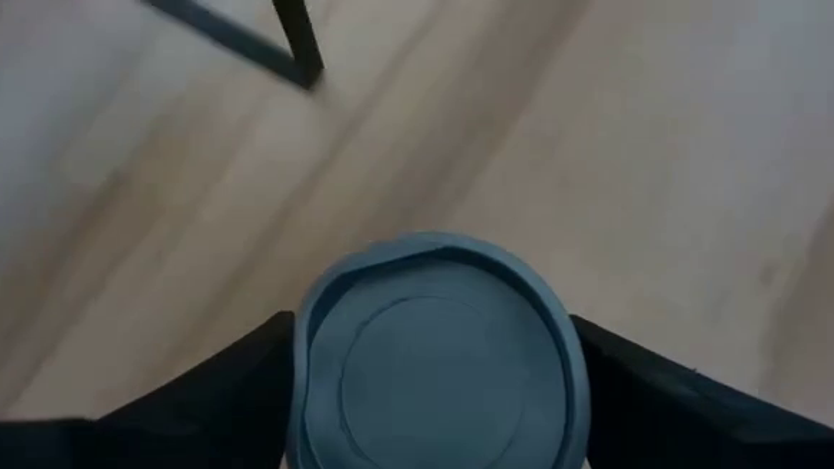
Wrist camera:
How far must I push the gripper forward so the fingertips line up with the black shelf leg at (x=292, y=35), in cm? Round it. 7
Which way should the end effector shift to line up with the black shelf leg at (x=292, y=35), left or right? left
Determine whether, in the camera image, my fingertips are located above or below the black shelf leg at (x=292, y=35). below
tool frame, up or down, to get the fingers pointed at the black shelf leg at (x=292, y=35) up
